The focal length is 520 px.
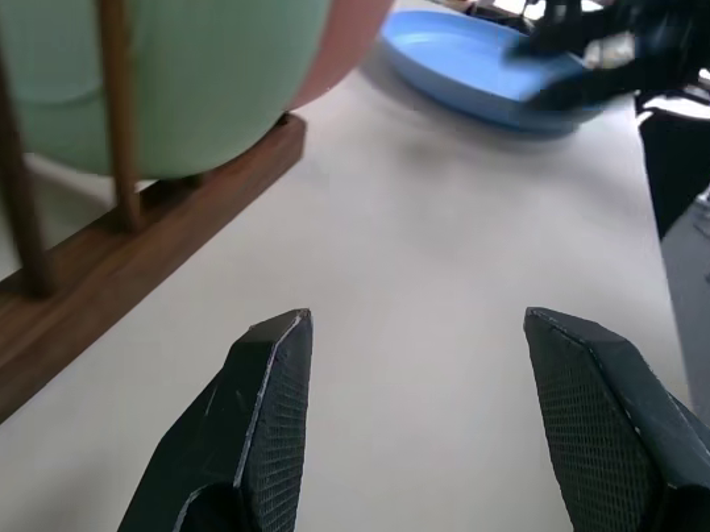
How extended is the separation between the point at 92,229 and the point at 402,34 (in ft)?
1.144

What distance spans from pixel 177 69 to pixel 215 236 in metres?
0.084

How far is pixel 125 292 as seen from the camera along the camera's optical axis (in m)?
0.171

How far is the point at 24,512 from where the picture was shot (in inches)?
4.87

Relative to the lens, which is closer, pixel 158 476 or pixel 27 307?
pixel 158 476

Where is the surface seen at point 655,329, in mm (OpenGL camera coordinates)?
(142, -30, -238)

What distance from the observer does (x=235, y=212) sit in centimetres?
22.9

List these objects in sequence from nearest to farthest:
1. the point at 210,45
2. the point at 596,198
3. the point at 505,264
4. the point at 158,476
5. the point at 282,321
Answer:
the point at 158,476 < the point at 282,321 < the point at 210,45 < the point at 505,264 < the point at 596,198

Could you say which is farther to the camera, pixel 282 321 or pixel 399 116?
pixel 399 116

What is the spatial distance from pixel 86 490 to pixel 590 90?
0.315 meters

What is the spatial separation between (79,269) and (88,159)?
0.143 feet

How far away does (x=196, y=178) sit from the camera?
0.207m

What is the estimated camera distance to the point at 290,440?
78mm

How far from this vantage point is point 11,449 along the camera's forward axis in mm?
135

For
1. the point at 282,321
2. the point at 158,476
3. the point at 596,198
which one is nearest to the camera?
the point at 158,476

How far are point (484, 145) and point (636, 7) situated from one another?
115 mm

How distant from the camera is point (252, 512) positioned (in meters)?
0.060

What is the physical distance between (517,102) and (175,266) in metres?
0.269

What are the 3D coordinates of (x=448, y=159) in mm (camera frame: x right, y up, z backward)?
(58, 66, -323)

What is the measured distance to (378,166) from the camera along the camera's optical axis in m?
0.295

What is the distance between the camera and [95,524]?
0.410ft

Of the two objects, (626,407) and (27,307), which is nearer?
(626,407)

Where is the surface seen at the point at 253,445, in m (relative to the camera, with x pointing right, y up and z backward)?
(-0.012, -0.022, -0.063)
